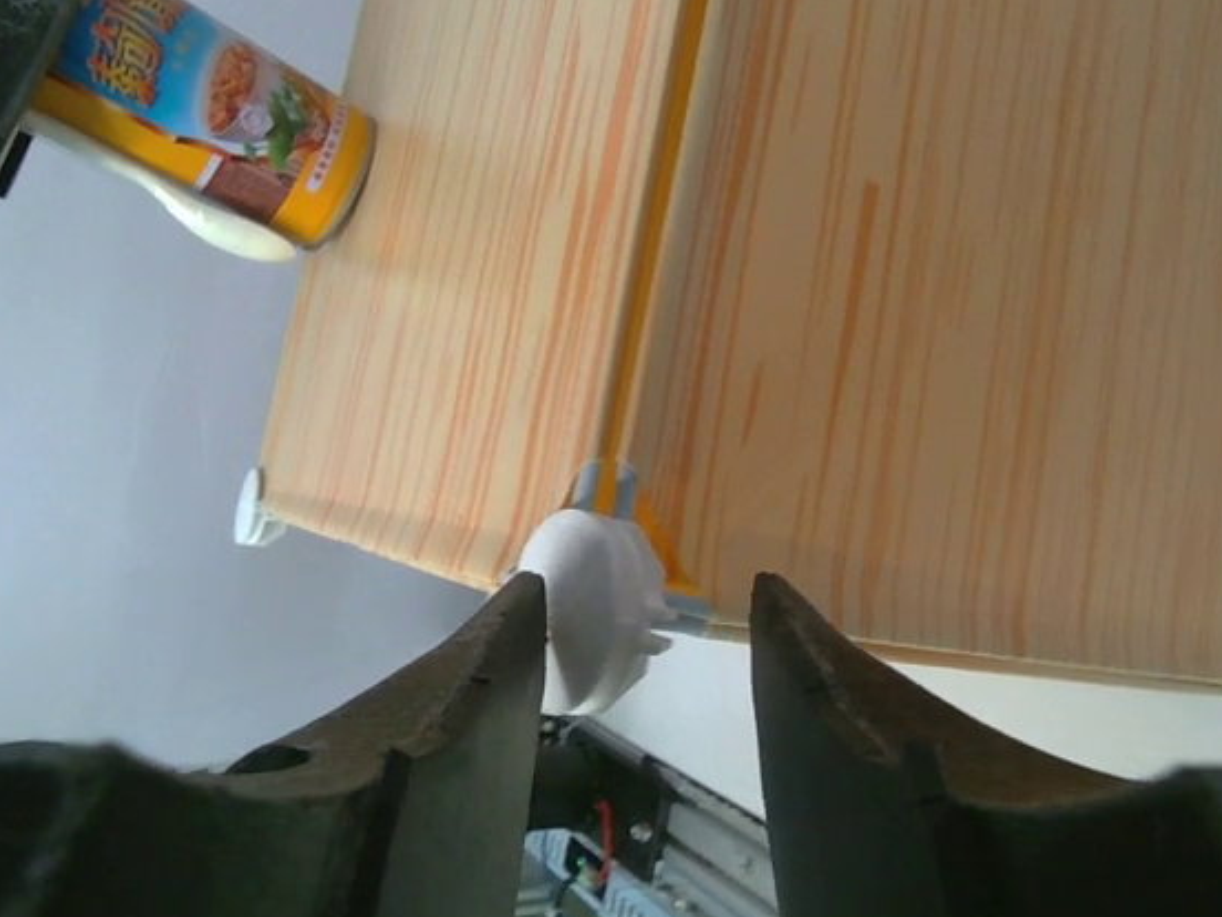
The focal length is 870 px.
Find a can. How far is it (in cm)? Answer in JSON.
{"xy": [151, 78], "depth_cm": 28.5}
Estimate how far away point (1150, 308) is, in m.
0.26
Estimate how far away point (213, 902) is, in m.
0.04
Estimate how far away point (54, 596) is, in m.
0.73
